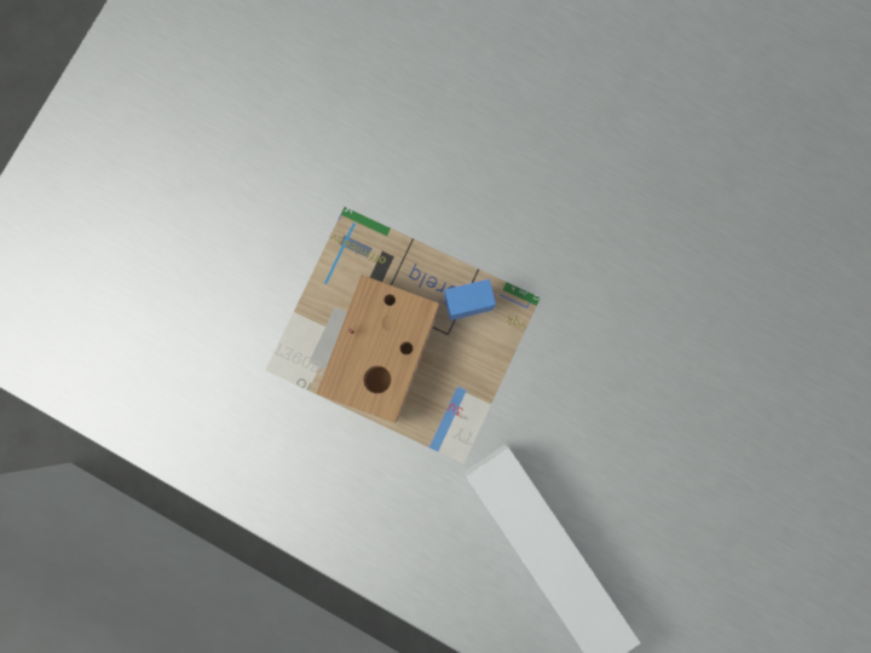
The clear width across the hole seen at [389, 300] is 1.4 cm.
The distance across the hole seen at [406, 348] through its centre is 1.5 cm.
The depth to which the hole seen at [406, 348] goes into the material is 3.0 cm.
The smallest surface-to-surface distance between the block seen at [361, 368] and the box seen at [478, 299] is 1.0 cm.
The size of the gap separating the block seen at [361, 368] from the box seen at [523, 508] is 9.9 cm.
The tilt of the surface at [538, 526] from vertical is 90 deg.
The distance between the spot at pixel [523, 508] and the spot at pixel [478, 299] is 23.8 cm.
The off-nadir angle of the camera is 4 deg.
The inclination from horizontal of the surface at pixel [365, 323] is 0 deg.
